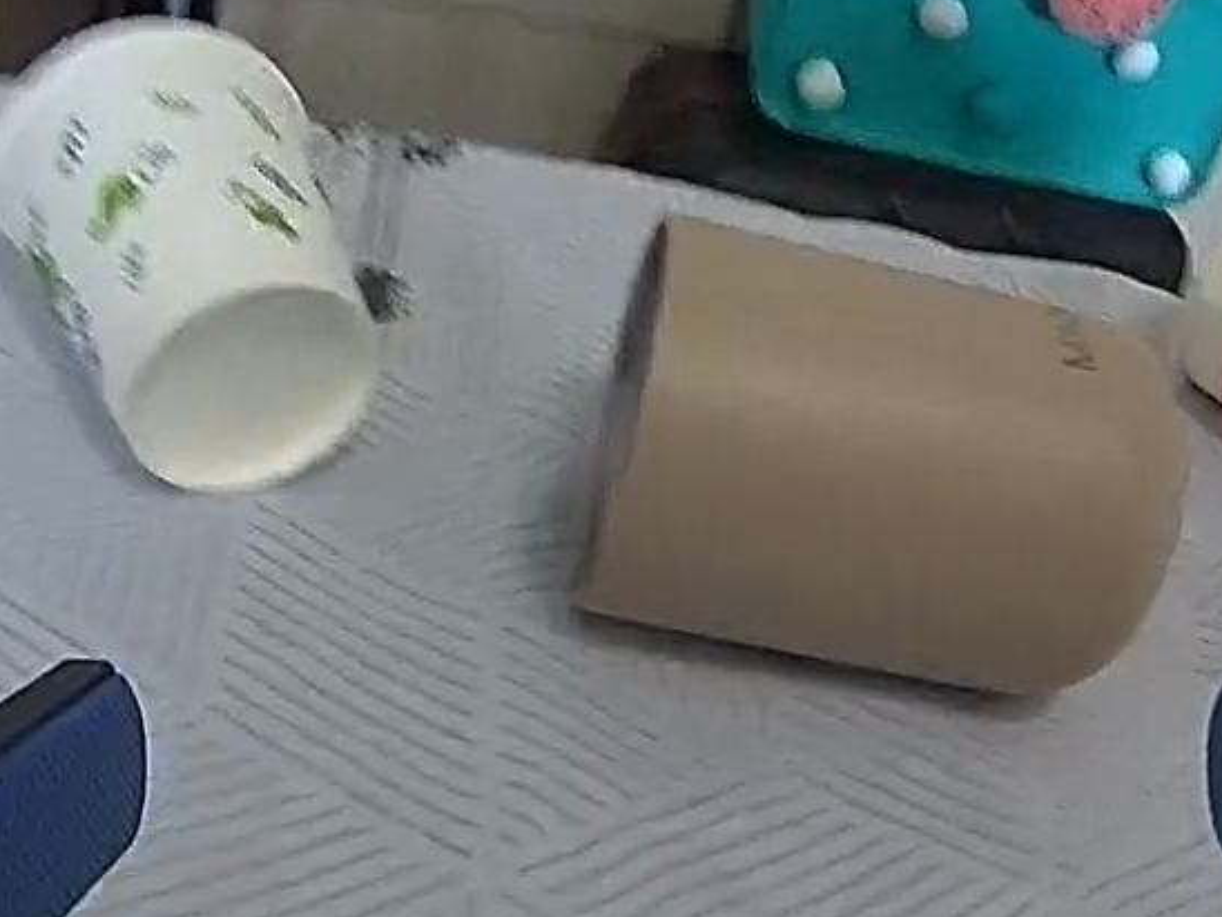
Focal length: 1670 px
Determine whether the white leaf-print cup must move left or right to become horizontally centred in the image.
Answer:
right
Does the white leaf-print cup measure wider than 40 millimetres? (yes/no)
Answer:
yes
